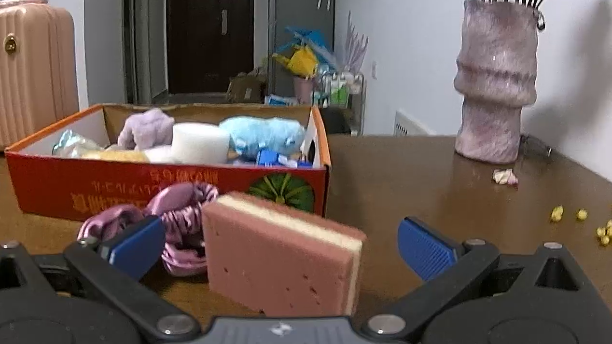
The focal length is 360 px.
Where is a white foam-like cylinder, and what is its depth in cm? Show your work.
Position in the image: (197, 144)
Opposite edges: (172, 142), (228, 145)
Size in pixels = sqrt((228 - 172)^2 + (145 - 142)^2) = 56 px
Real size ≈ 5.7 cm
Depth = focal length * real size / size in pixels = 360 * 5.7 / 56 = 36.6 cm
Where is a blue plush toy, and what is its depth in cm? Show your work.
Position in the image: (253, 135)
Opposite edges: (230, 137), (303, 141)
Size in pixels = sqrt((303 - 230)^2 + (141 - 137)^2) = 73 px
Real size ≈ 7.4 cm
Depth = focal length * real size / size in pixels = 360 * 7.4 / 73 = 36.5 cm
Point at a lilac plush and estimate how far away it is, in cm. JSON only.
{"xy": [149, 129], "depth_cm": 38.4}
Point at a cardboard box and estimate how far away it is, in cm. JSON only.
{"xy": [49, 185], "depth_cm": 29.7}
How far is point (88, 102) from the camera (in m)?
2.600
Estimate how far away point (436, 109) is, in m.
1.147
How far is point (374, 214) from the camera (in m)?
0.349
